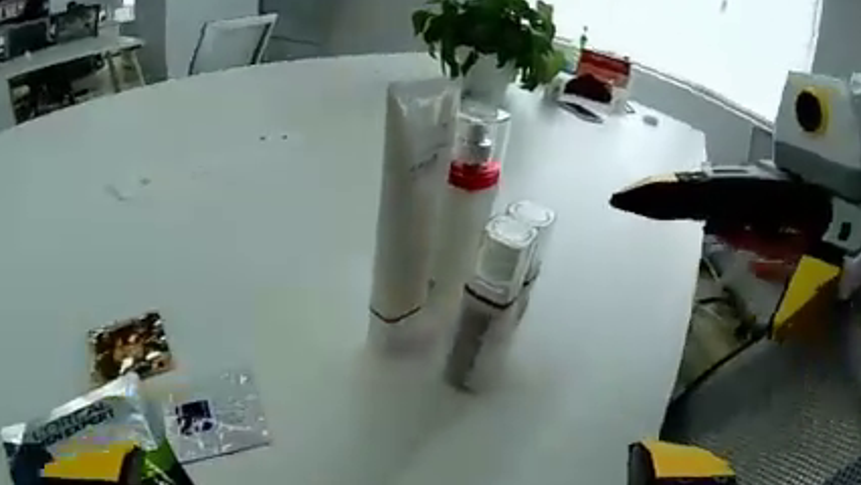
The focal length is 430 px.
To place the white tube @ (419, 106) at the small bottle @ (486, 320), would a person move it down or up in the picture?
down
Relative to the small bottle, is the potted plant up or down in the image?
up
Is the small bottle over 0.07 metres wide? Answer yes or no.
No
